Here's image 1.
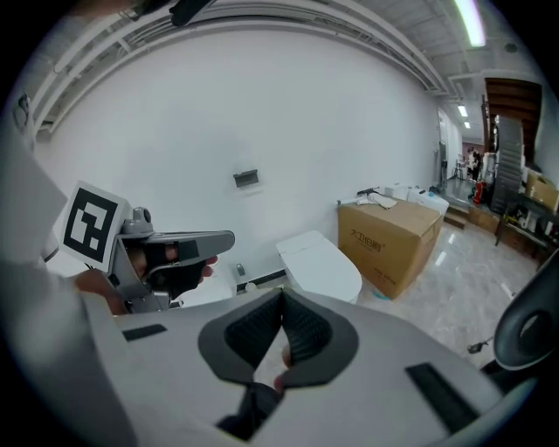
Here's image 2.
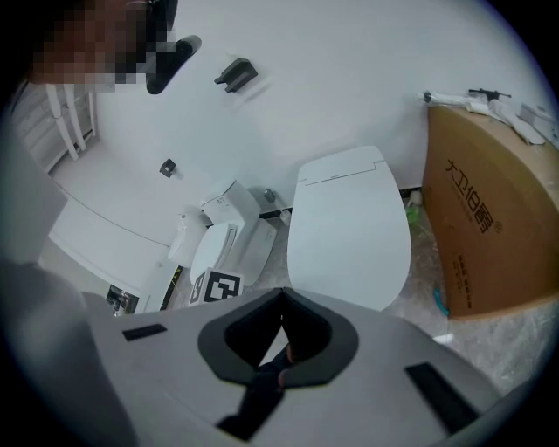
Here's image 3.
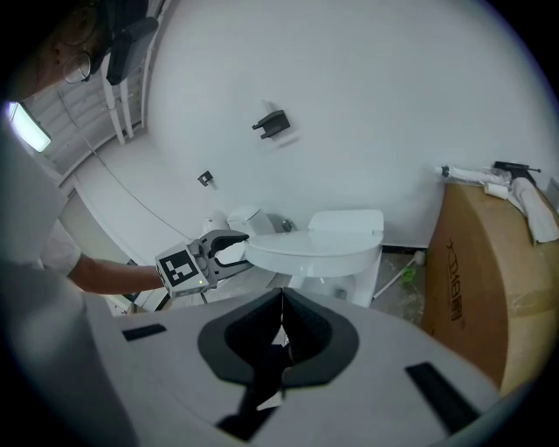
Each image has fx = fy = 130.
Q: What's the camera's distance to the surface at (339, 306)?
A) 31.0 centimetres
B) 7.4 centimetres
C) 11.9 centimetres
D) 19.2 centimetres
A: B
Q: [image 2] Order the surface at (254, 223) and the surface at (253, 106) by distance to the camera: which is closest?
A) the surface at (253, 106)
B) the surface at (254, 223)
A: A
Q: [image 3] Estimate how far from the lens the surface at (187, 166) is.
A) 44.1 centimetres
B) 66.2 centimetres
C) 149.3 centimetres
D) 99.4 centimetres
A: C
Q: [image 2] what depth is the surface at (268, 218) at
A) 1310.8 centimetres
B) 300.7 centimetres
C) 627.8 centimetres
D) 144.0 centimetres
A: D
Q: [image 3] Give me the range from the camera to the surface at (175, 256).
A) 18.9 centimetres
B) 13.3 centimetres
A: A
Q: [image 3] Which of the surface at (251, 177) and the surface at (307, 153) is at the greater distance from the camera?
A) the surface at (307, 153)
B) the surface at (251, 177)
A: B
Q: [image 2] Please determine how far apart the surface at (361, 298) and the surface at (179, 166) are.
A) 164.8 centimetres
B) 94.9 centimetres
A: A
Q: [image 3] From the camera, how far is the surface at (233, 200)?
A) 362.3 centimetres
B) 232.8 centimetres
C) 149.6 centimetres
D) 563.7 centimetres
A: C
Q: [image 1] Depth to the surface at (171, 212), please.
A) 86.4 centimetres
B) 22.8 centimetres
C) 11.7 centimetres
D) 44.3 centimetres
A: A
